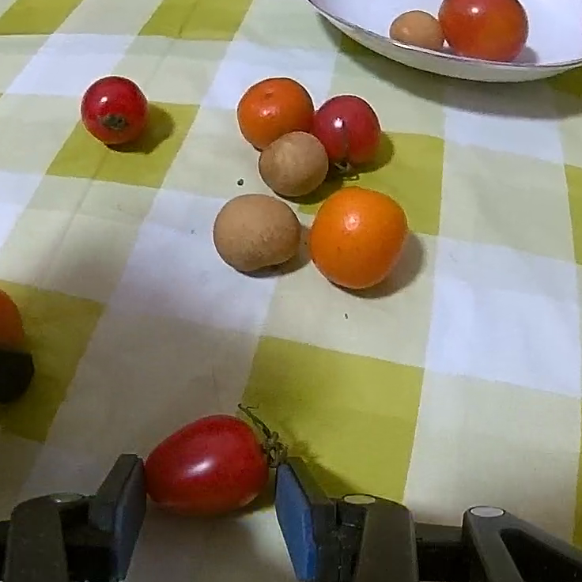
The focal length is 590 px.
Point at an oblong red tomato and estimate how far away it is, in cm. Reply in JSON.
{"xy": [209, 466], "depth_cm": 13.4}
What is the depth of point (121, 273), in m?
0.21
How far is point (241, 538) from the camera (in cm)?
15.9
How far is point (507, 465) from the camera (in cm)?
15.8
